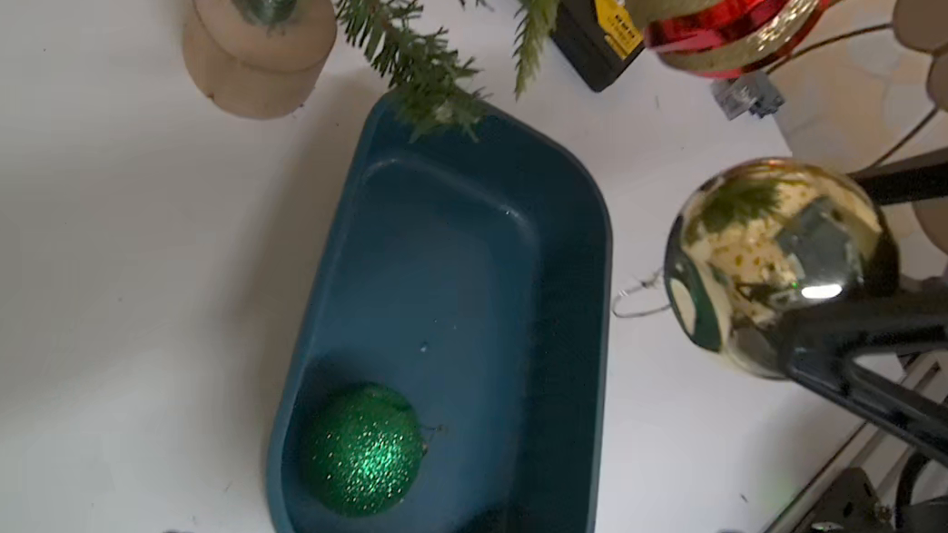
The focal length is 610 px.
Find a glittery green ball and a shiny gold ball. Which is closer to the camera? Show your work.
Glittery green ball: at (363, 448), depth ≈ 27.2 cm
Shiny gold ball: at (781, 240), depth ≈ 16.3 cm
Depths: 16.3 < 27.2
Closer: shiny gold ball
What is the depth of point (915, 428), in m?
0.148
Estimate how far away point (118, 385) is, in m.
0.277
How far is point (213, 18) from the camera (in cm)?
30.9
